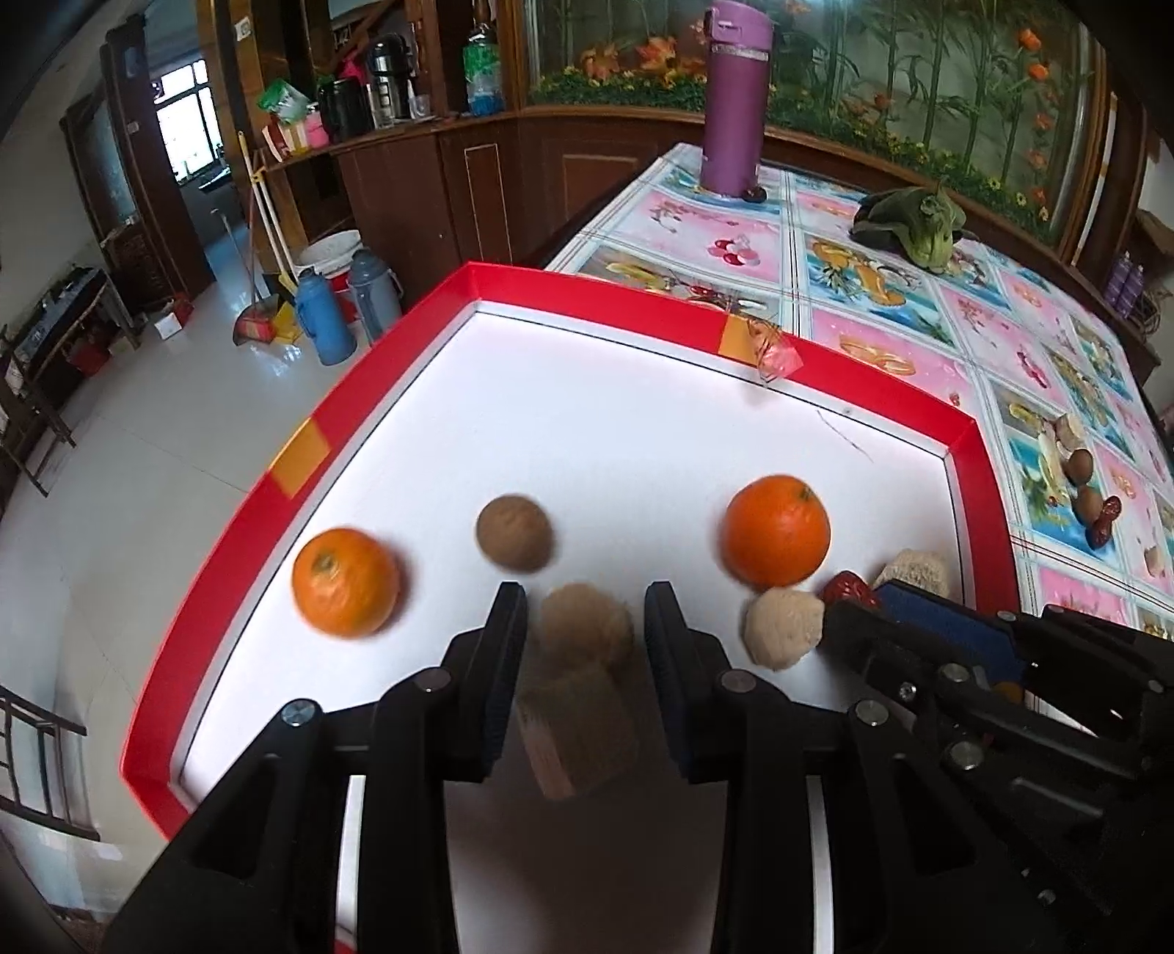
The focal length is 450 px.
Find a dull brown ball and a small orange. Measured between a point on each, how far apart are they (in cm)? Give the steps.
Dull brown ball: at (513, 531), depth ≈ 12.1 cm
Small orange: at (344, 579), depth ≈ 10.3 cm
Offset across the image ≈ 4.4 cm
Depth offset = 12.1 - 10.3 = 1.8 cm
Straight-line distance = √(offset across the image² + depth offset²) = √(4.4² + 1.8²) = 4.8 cm
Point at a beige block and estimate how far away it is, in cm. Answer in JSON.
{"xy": [577, 722], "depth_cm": 8.7}
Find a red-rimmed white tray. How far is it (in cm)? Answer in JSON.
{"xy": [219, 565], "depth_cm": 10.4}
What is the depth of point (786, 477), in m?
0.118
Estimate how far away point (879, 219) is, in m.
0.283
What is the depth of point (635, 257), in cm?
25.7
